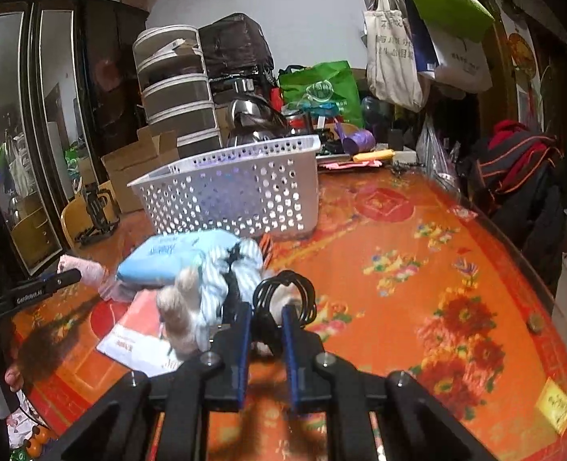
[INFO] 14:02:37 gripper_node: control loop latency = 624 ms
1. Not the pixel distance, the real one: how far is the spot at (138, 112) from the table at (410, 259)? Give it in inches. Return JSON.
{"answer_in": 57.7}
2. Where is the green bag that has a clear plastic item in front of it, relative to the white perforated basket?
Behind the basket
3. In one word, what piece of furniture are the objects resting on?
Table
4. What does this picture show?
A black gripper reaches toward a bundled cable and soft toy on a cluttered table with a floral cover, with a white plastic basket, bags and stacked drawers behind.
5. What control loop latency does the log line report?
The log line reports a control loop latency of 624 ms.
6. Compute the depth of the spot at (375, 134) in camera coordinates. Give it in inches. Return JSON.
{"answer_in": 43.6}
